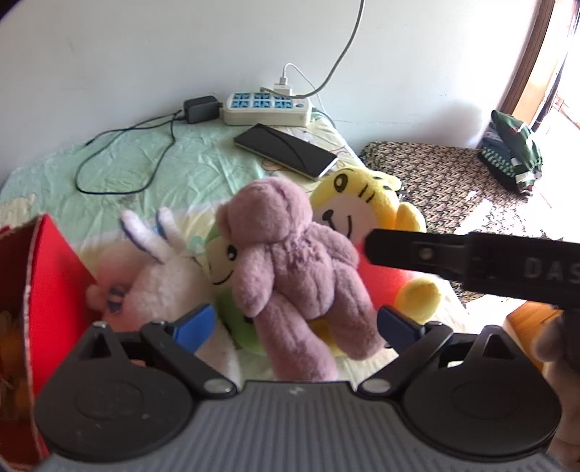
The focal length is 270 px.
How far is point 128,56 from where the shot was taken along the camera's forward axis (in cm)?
33.7

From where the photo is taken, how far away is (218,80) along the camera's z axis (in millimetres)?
463

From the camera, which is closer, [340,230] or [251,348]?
[251,348]

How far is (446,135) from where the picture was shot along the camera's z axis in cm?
83.8

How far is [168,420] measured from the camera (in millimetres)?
43

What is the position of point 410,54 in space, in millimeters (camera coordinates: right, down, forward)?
(295, -495, 546)

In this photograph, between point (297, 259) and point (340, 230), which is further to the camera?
point (340, 230)

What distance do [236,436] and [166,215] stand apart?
194 millimetres

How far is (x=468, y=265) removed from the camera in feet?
0.23

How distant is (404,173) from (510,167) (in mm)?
445

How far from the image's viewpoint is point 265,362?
0.23 m

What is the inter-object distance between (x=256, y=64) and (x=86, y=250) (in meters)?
0.46

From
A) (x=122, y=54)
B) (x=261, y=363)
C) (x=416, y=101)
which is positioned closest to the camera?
(x=261, y=363)

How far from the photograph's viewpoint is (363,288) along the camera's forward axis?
0.19 meters

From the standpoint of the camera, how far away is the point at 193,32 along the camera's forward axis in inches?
14.18

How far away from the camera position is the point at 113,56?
1.054 ft

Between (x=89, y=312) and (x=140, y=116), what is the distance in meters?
0.44

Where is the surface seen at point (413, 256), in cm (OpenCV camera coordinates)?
(4.8, 0.7, 10.6)

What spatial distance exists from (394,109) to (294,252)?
0.70 m

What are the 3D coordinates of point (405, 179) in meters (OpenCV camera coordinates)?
(0.265, -0.153, 0.625)

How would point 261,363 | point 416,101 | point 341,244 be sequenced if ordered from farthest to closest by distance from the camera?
point 416,101 → point 261,363 → point 341,244

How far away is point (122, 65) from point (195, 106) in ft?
0.60
